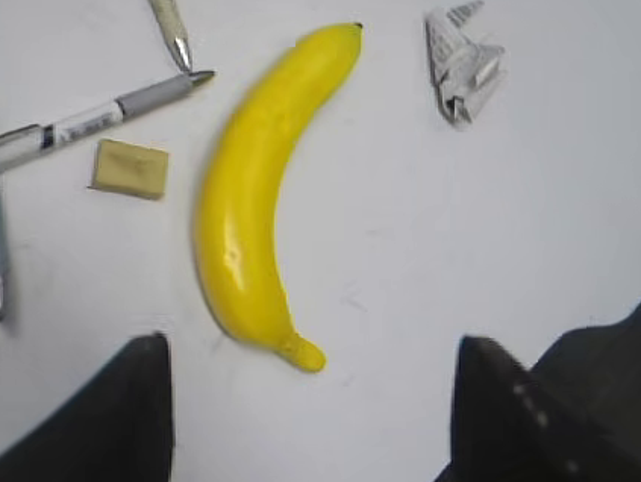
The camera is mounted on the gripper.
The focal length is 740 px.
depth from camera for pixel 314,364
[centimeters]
Depth: 35.7 centimeters.
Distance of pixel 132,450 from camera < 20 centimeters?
yep
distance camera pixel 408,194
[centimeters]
That's 41.5 centimeters.
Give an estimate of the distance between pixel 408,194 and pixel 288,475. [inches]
That's roughly 6.3 inches.
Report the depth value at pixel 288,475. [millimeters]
That's 347 millimeters.
